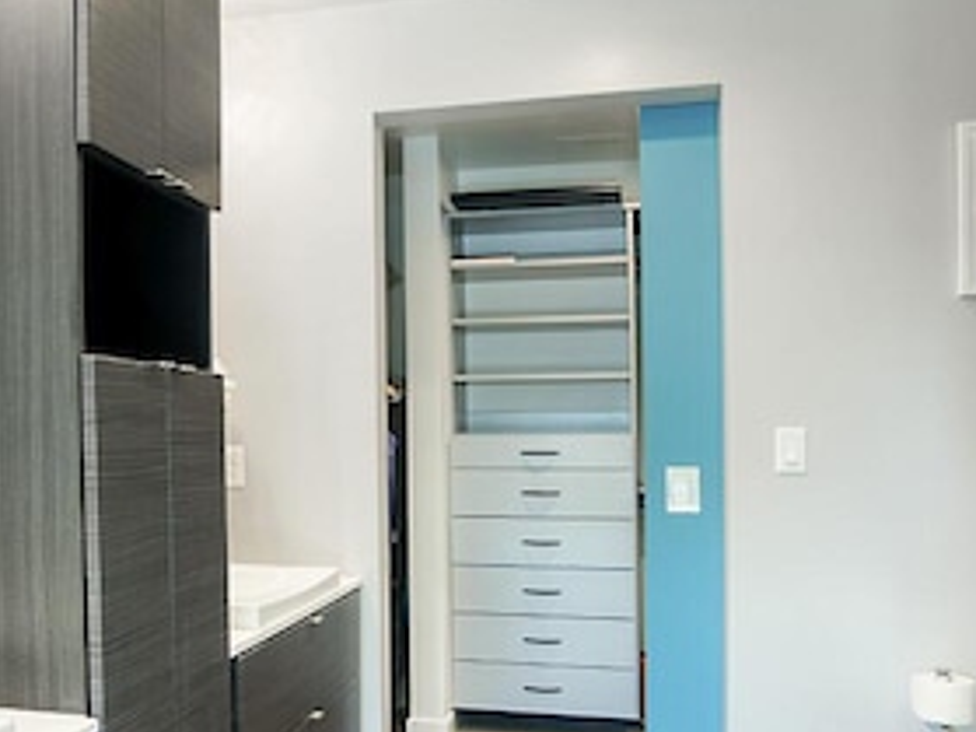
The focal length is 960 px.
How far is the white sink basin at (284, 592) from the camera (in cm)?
243.7
